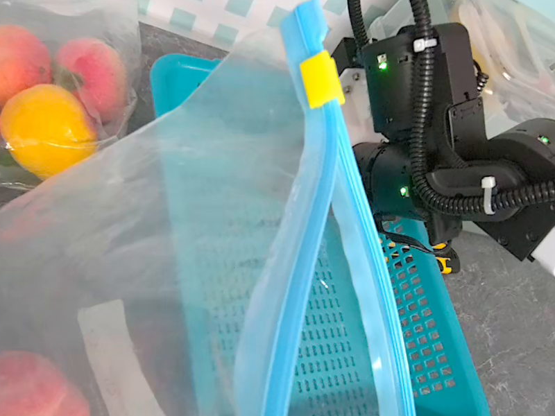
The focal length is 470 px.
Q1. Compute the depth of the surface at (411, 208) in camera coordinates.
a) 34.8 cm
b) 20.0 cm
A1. a

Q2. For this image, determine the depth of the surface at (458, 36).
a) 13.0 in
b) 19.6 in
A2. a

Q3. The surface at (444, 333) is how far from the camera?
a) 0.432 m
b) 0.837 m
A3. a

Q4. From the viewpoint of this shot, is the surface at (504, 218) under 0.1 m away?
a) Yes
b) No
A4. b

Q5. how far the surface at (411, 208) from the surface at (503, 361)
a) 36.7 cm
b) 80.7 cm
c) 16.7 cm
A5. a

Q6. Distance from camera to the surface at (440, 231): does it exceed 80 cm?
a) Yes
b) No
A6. b

